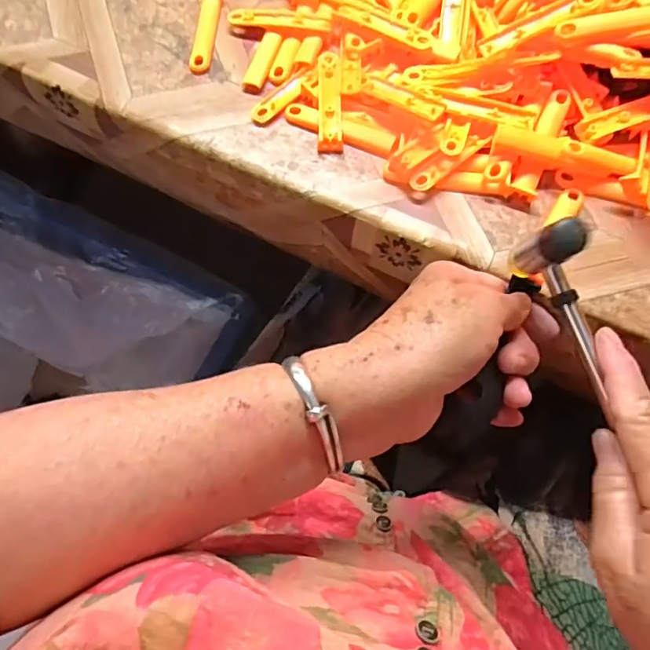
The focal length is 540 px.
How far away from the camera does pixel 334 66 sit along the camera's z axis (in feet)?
1.20

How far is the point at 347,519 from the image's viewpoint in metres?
0.35

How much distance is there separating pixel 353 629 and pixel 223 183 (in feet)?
0.91

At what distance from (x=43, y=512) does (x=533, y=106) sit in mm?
345

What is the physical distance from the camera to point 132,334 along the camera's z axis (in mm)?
696

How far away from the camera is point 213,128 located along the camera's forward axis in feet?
1.18

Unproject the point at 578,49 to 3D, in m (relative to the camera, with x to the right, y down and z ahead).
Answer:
(0.152, -0.165, 0.325)

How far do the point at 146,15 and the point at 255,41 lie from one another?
0.08m

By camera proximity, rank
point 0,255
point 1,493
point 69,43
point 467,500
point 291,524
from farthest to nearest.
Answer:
point 0,255, point 467,500, point 69,43, point 291,524, point 1,493

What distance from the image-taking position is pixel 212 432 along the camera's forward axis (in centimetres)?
22.2

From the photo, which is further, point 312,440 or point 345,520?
point 345,520

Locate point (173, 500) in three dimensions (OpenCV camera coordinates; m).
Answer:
(-0.061, 0.071, 0.219)

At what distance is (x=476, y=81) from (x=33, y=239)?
0.55 m

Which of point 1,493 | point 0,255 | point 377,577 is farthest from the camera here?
point 0,255

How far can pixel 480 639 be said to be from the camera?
0.27 meters

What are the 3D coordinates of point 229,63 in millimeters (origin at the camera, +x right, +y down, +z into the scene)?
(-67, -184, 380)

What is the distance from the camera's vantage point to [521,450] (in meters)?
0.44

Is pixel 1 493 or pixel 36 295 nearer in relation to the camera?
pixel 1 493

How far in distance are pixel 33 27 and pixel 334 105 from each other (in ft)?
0.76

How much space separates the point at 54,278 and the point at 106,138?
33.0cm

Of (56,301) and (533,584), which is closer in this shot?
(533,584)

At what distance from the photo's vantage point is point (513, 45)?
1.076ft

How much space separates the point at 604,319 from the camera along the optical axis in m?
0.30
